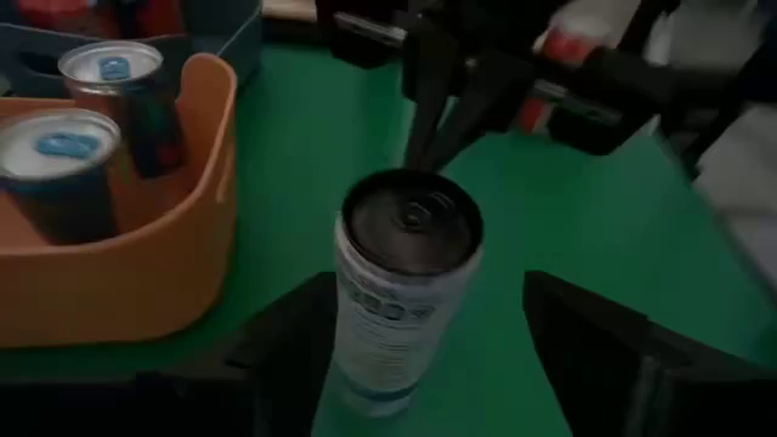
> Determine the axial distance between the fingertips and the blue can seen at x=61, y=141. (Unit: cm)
8.4 cm
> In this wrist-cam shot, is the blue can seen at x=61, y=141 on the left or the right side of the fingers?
left
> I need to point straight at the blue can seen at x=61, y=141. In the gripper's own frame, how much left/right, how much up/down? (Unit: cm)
16.3 cm to the left, then 2.9 cm up
